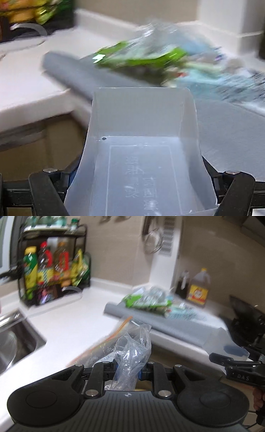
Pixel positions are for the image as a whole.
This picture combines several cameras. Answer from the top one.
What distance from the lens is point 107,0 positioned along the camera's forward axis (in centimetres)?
68.2

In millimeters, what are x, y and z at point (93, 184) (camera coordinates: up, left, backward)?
(-41, 21, -137)

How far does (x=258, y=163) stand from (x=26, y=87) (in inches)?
14.92

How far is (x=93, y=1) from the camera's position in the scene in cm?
73.5

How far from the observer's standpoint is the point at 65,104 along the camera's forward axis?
1.427 feet

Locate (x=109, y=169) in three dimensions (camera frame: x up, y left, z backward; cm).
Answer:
(-3.5, 1.3, -14.7)

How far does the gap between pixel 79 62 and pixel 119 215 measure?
391 mm

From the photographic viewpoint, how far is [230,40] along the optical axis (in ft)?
2.175

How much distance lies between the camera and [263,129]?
13.04 inches

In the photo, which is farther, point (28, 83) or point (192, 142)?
point (28, 83)

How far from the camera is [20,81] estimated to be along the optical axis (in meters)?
0.459

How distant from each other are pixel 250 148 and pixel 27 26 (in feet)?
2.231

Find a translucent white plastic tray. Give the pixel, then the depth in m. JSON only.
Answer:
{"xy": [140, 146], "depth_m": 0.162}

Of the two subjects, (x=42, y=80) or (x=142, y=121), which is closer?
(x=142, y=121)

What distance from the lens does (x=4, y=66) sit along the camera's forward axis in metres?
0.520

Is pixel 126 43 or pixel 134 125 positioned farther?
pixel 126 43

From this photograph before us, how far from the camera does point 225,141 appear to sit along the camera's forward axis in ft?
1.020

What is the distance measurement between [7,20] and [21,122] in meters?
0.426
